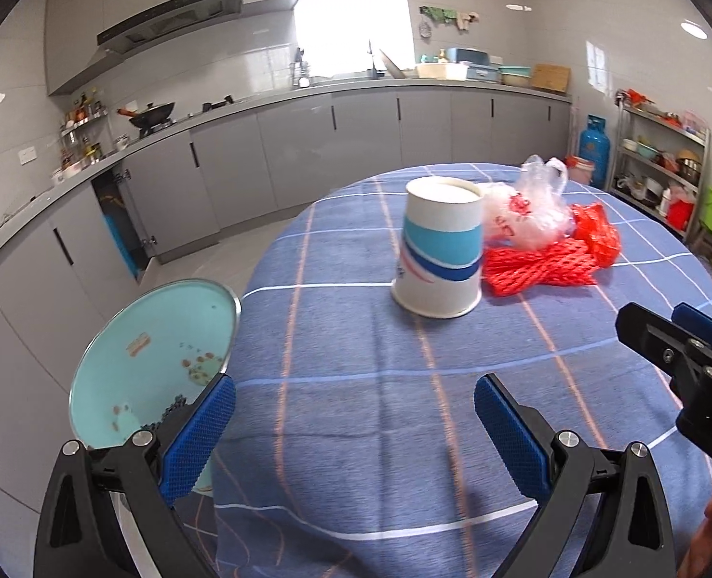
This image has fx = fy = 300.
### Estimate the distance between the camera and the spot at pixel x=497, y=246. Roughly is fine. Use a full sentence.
By my estimate, the spot at pixel x=497, y=246 is 0.2 meters from the camera.

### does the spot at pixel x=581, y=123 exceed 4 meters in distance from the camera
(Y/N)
N

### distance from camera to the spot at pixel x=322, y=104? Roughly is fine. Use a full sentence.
The distance from the camera to the spot at pixel x=322, y=104 is 1.5 meters.

